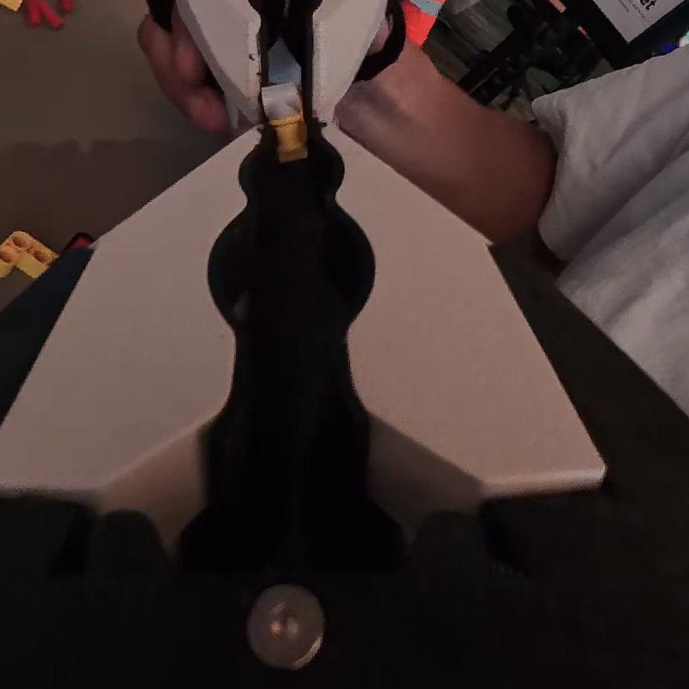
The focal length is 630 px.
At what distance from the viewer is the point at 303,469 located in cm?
22.5

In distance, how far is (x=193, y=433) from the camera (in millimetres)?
72

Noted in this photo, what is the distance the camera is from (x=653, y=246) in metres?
0.312

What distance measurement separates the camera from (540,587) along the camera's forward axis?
60 millimetres

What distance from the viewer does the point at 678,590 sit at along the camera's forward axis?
65mm

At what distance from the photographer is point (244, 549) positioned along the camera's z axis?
0.208 m

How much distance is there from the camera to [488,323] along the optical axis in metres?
0.086

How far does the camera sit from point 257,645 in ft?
0.184
